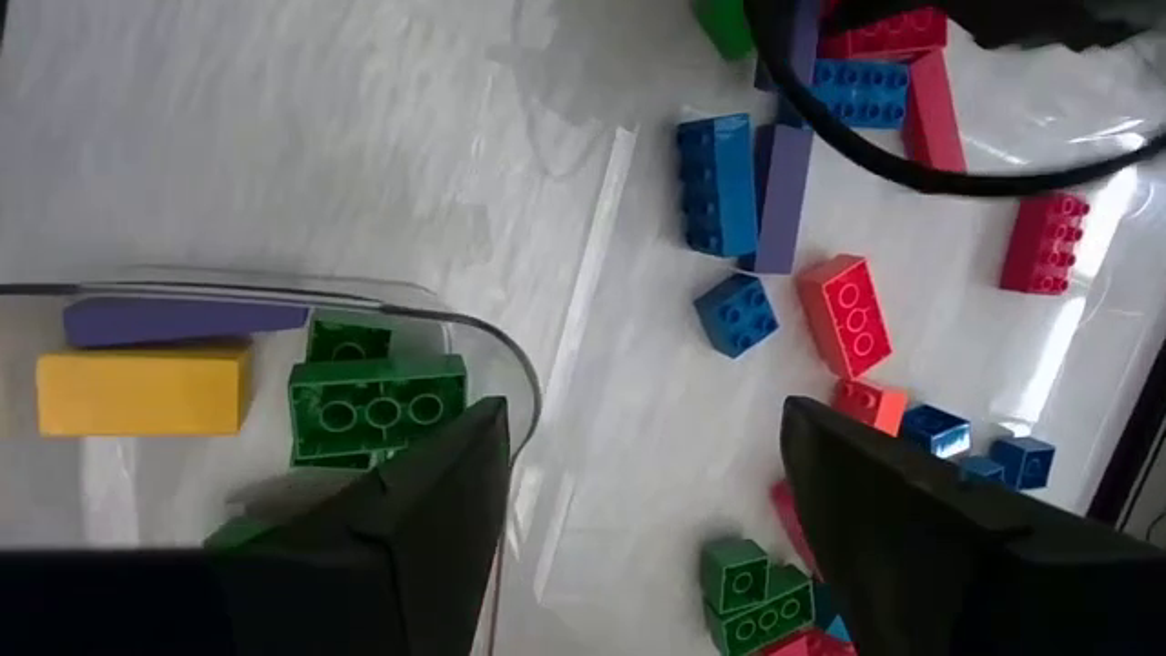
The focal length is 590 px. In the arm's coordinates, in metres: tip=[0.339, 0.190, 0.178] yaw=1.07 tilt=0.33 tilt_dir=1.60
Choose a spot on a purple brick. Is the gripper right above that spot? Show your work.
Purple brick: pixel (112, 319)
Where the gripper would land: (495, 296)
Gap right in the picture ≈ -0.137 m
Gap up in the picture ≈ 0.004 m
Picture right, in the arm's axes = (cos(yaw), sin(yaw)) = (cos(1.07), sin(1.07)) = (0.480, 0.877)
Picture up, in the arm's axes = (-sin(yaw), cos(yaw)) = (-0.877, 0.480)
Move = gap right × picture right + gap up × picture up = -0.137 × (0.480, 0.877) + 0.004 × (-0.877, 0.480) = (-0.069, -0.118) m
New position = tip + move = (0.339, 0.190) + (-0.069, -0.118) = (0.270, 0.072) m
Length of the move = √((-0.069)² + (-0.118)²) = 0.137 m
Lined up (within 0.02 m)? 0.137 ≥ 0.02, so no
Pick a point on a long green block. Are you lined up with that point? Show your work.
Long green block: pixel (747, 629)
Where the gripper would land: (495, 296)
Gap right in the picture ≈ 0.149 m
Gap up in the picture ≈ -0.212 m
Picture right, in the arm's axes = (cos(yaw), sin(yaw)) = (cos(1.07), sin(1.07)) = (0.480, 0.877)
Picture up, in the arm's axes = (-sin(yaw), cos(yaw)) = (-0.877, 0.480)
Move = gap right × picture right + gap up × picture up = 0.149 × (0.480, 0.877) + (-0.212) × (-0.877, 0.480) = (0.257, 0.029) m
New position = tip + move = (0.339, 0.190) + (0.257, 0.029) = (0.596, 0.219) m
Length of the move = √(0.257² + 0.029²) = 0.259 m
Lined up (within 0.02 m)? 0.259 ≥ 0.02, so no
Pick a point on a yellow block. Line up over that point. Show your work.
Yellow block: pixel (143, 390)
Where the gripper would land: (495, 296)
Gap right in the picture ≈ -0.133 m
Gap up in the picture ≈ -0.023 m
Picture right, in the arm's axes = (cos(yaw), sin(yaw)) = (cos(1.07), sin(1.07)) = (0.480, 0.877)
Picture up, in the arm's axes = (-sin(yaw), cos(yaw)) = (-0.877, 0.480)
Move = gap right × picture right + gap up × picture up = -0.133 × (0.480, 0.877) + (-0.023) × (-0.877, 0.480) = (-0.044, -0.128) m
New position = tip + move = (0.339, 0.190) + (-0.044, -0.128) = (0.295, 0.062) m
Length of the move = √((-0.044)² + (-0.128)²) = 0.135 m
Already lined up (within 0.02 m)? 0.135 ≥ 0.02, so no
